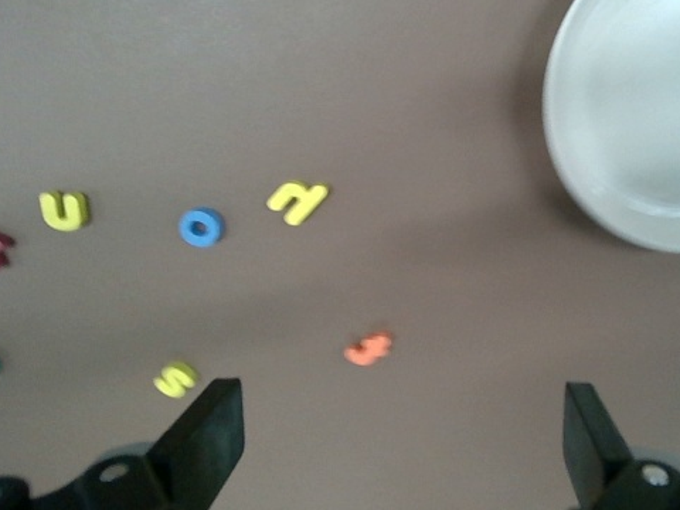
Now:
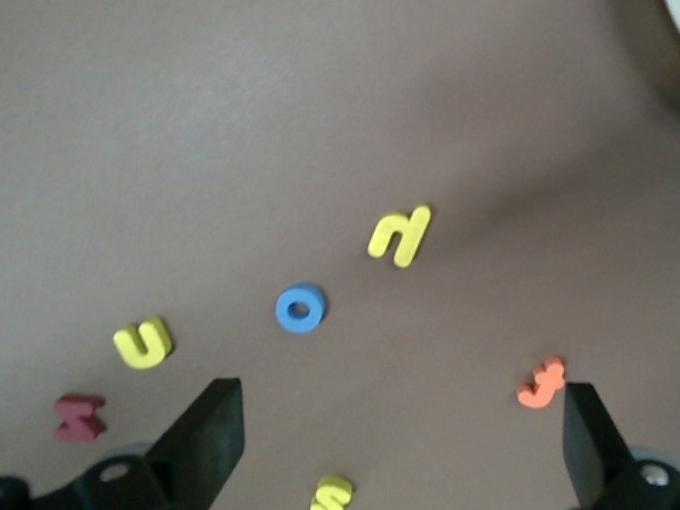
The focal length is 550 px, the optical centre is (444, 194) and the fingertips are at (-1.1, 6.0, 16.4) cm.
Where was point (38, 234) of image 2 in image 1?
[4, 93]
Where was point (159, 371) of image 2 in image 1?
[70, 236]
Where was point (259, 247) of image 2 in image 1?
[184, 169]
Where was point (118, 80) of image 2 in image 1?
out of view
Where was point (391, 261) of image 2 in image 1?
[284, 217]
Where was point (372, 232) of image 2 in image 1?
[275, 190]
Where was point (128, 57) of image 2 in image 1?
out of view
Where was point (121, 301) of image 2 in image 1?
[55, 169]
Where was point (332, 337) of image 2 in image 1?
[218, 258]
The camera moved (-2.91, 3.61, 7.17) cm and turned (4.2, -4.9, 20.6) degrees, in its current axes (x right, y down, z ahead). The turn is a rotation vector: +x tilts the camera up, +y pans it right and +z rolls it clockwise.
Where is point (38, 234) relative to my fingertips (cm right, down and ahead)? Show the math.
Same point in image 1: (4, 93)
Lens distortion: small
Corrected for the turn = (4, 93) rotated by (-4.2, 4.9, -20.6) degrees = (76, 281)
Parallax in y = 281 - 234 = 47 px
Pixels from centre = 281 - 194 = 87 px
Depth = (focal length * move down - pixels from centre * move ahead) / parallax = (550 * 3.61 - 87 * 7.17) / 47 = (1985.5 - 623.79) / 47 = 1361.71 / 47 = 29.0 cm
Right of the camera: about -21.6 cm
Down from the camera: about 2.1 cm
Offset = (right, down, depth) - fingertips = (-21.6, 2.1, 29.0) - (-1.1, 6.0, 16.4) = (-20.5, -3.9, 12.6) cm
Would the fingertips close on that exact spot? no
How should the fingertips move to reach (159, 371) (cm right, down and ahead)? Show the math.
Same point in image 1: (70, 236)
Lens distortion: small
Corrected for the turn = (70, 236) rotated by (-4.2, 4.9, -20.6) degrees = (172, 390)
Parallax in y = 390 - 371 = 19 px
Pixels from centre = 390 - 194 = 196 px
Depth = (focal length * move down - pixels from centre * move ahead) / parallax = (550 * 3.61 - 196 * 7.17) / 19 = (1985.5 - 1405.32) / 19 = 580.18 / 19 = 30.5 cm
Right of the camera: about -16.0 cm
Down from the camera: about 9.9 cm
Offset = (right, down, depth) - fingertips = (-16.0, 9.9, 30.5) - (-1.1, 6.0, 16.4) = (-14.9, 3.9, 14.1) cm
Would the fingertips close on that exact spot? no
